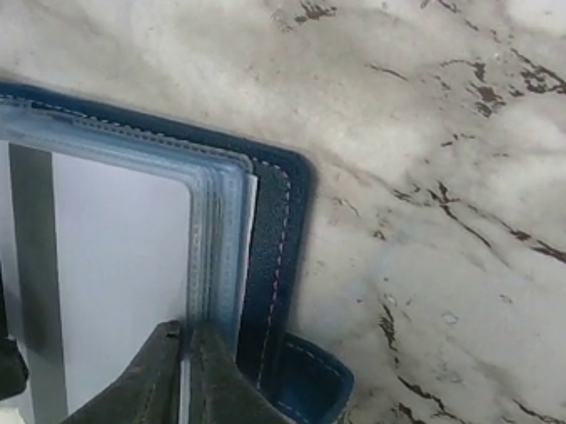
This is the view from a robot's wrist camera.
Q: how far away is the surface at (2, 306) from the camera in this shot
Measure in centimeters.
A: 16.9cm
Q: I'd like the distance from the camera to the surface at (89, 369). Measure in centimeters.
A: 16.4cm
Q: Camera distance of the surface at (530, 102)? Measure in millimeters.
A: 114mm
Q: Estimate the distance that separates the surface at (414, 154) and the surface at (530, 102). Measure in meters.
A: 0.021m
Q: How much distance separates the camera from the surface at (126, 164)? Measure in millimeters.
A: 140mm
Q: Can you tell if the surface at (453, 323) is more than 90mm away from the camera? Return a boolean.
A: true
